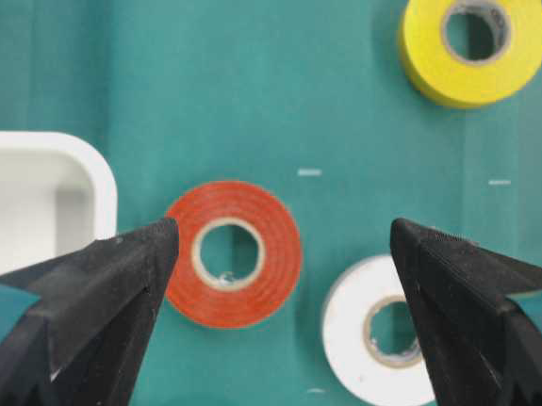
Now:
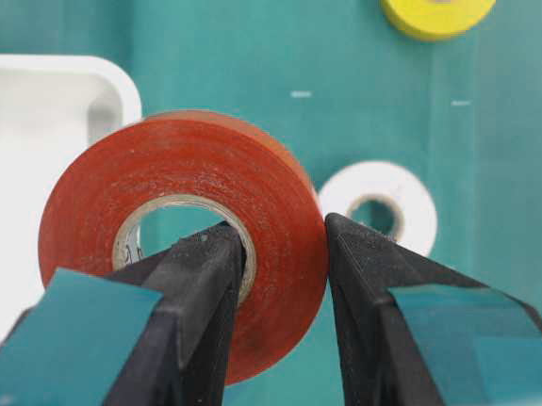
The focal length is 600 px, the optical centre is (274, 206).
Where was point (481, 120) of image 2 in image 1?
[524, 202]
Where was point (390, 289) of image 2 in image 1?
on the gripper
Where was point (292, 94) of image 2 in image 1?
[299, 172]
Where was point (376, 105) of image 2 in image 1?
[398, 185]
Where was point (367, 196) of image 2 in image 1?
[389, 299]
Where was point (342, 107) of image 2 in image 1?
[358, 188]
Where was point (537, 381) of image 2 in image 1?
on the gripper
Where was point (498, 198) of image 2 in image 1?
out of view
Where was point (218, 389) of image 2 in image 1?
on the gripper
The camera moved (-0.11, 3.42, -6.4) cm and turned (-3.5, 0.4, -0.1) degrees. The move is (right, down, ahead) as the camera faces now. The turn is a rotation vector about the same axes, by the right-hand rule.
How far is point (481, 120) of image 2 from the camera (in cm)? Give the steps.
Same point in image 1: (524, 202)
Lens distortion: small
With the camera's turn undone = (524, 202) rotated by (3.5, -0.4, 0.1) degrees = (520, 166)
Parallax in y = 166 − 120 = 46 px
Pixels from centre = 166 − 206 = -40 px
Depth = (focal length × move down − pixels from centre × move ahead) / parallax = (600 × 3.42 − (-40) × (-6.4)) / 46 = (2052 − 256) / 46 = 1796 / 46 = 39.0 cm
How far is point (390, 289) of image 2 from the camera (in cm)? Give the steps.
Same point in image 1: it moves with the camera, so can't triangulate
Depth by eye ≈ 9.6 cm
